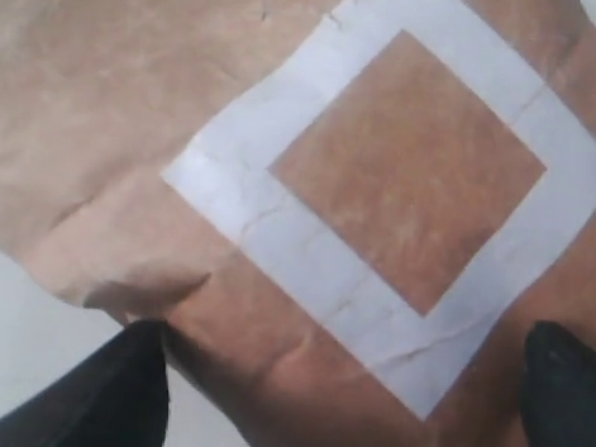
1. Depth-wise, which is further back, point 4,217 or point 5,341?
Point 5,341
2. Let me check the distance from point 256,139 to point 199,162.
1.0 cm
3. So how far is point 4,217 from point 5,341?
6.2 cm
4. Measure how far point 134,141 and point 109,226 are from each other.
1.5 cm
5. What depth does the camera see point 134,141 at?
10.8 cm
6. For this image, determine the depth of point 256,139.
10.7 cm
